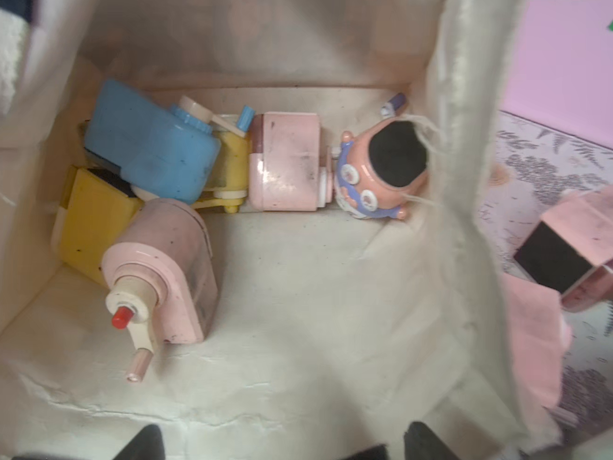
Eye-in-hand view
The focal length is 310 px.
Query: In the horizontal range covered by the yellow sharpener at (101, 204) and the pink cartoon sharpener at (602, 240), is the pink cartoon sharpener at (602, 240) at the left or right end? Answer in JSON.
Result: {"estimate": "right"}
Query: If we keep only the pixel columns to the left of the pink cartoon sharpener at (602, 240)'s center, is the yellow sharpener at (101, 204)'s center kept? Answer in JSON.
Result: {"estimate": "yes"}
